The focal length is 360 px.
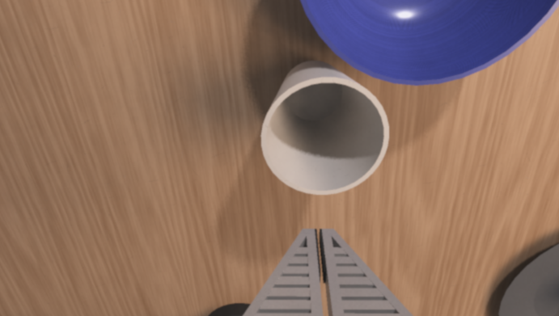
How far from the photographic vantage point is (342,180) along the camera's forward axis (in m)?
0.227

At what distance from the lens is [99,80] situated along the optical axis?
29.4 centimetres

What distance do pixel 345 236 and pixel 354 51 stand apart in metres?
0.197

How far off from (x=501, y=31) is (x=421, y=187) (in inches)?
6.05

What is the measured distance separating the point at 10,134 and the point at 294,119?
246mm

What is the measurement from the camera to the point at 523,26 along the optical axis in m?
0.217

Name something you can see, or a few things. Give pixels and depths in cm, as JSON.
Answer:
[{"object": "plate", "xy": [556, 301], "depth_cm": 39.4}, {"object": "cup", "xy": [323, 131], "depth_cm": 28.4}]

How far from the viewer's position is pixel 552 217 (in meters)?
0.348

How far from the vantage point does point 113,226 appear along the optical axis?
0.360 m

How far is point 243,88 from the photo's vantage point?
0.967 feet

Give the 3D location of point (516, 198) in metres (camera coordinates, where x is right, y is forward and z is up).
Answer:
(0.229, 0.338, -0.039)

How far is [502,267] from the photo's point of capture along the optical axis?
377mm

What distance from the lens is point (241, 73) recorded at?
0.950ft

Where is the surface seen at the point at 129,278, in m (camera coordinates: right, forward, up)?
(-0.163, 0.391, -0.131)
